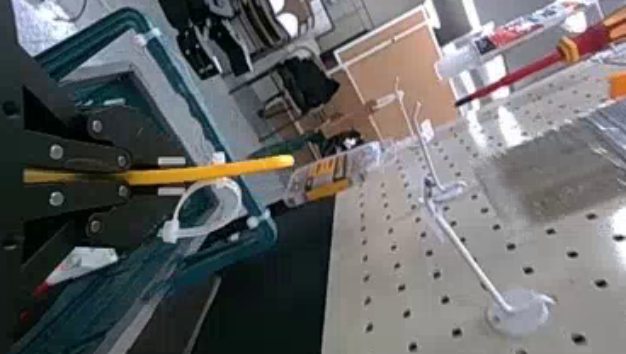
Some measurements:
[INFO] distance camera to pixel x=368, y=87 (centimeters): 357.6
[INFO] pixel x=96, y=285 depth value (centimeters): 40.6
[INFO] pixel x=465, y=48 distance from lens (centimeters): 47.7
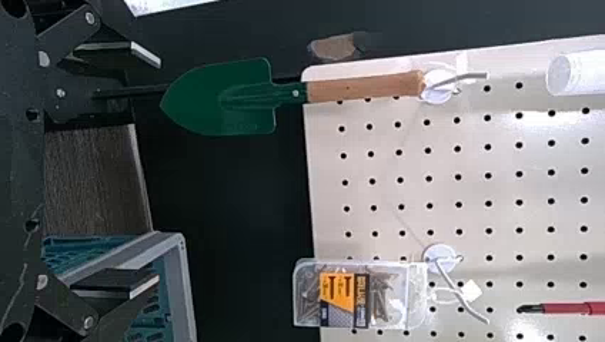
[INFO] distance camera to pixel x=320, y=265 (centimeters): 33.2
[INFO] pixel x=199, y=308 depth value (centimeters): 45.2
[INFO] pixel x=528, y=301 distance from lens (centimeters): 31.5
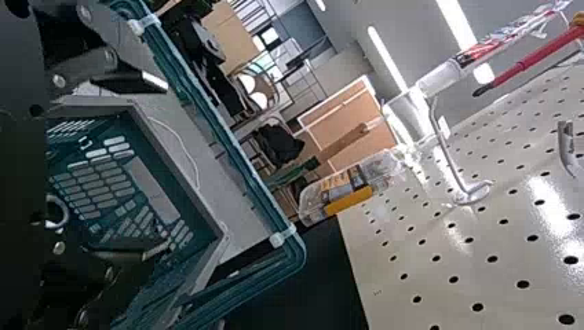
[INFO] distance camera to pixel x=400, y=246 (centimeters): 27.7
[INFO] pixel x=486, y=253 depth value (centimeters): 21.0
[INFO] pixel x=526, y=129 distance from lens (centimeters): 33.8
